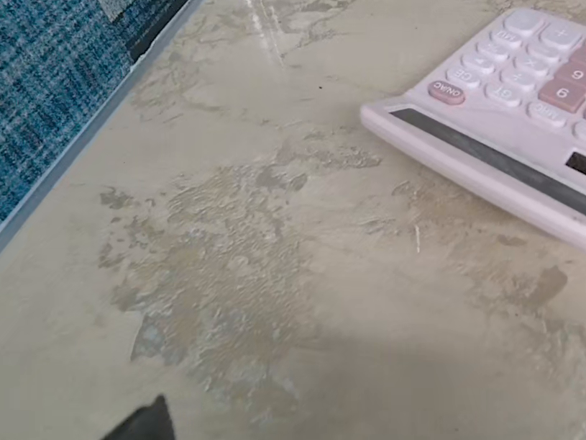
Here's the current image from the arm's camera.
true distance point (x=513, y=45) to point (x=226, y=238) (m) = 0.165
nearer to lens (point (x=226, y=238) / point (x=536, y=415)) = point (x=536, y=415)
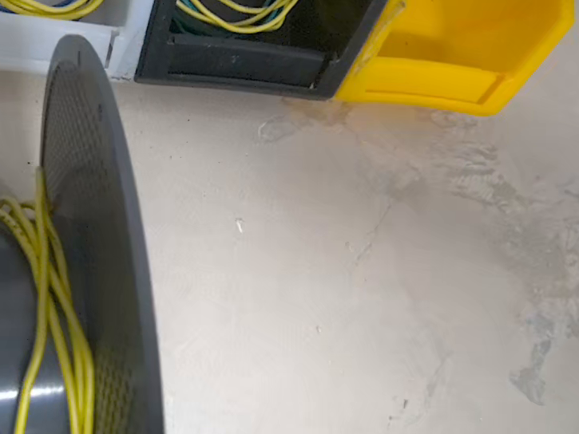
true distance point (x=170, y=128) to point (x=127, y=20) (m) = 0.078
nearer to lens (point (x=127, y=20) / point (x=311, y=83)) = point (x=127, y=20)
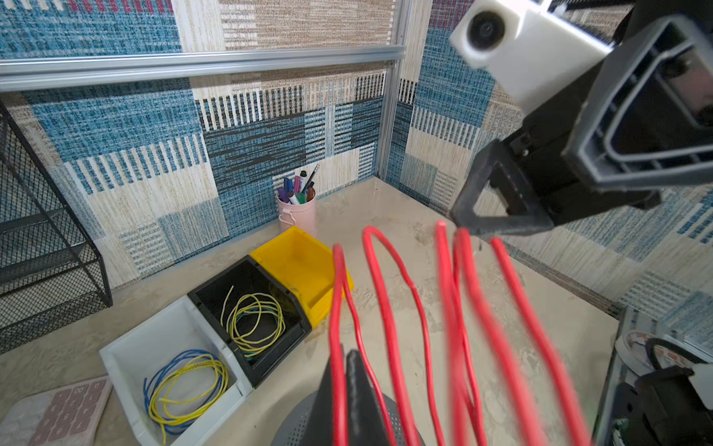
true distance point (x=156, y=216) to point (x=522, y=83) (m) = 0.649
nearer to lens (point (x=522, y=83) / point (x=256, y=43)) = point (x=522, y=83)
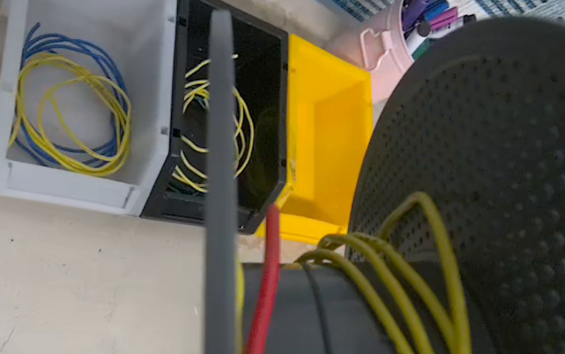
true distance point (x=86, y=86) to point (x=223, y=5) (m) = 0.137
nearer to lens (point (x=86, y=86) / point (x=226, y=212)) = point (x=226, y=212)
